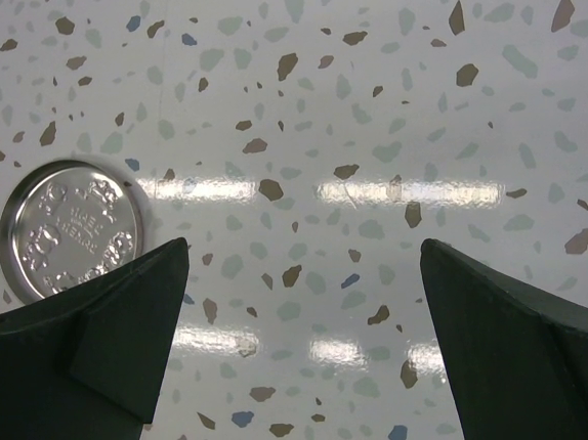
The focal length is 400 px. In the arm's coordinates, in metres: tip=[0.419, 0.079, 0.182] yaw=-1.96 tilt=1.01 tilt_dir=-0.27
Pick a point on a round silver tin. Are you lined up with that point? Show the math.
Round silver tin: pixel (70, 227)
Going straight down, the gripper lands at: (346, 248)
Error right in the image ≈ -0.243 m
Error up in the image ≈ 0.018 m
Image right, in the arm's axes = (cos(yaw), sin(yaw)) = (cos(-1.96), sin(-1.96)) = (-0.379, -0.925)
Image up, in the arm's axes = (-sin(yaw), cos(yaw)) = (0.925, -0.379)
Move = error right * image right + error up * image up = -0.243 * (-0.379, -0.925) + 0.018 * (0.925, -0.379) = (0.109, 0.218) m
Target = tip + move = (0.419, 0.079) + (0.109, 0.218) = (0.528, 0.297) m
Length of the move = sqrt(0.109^2 + 0.218^2) = 0.244 m
Lined up (within 0.02 m)? 0.244 >= 0.02, so no
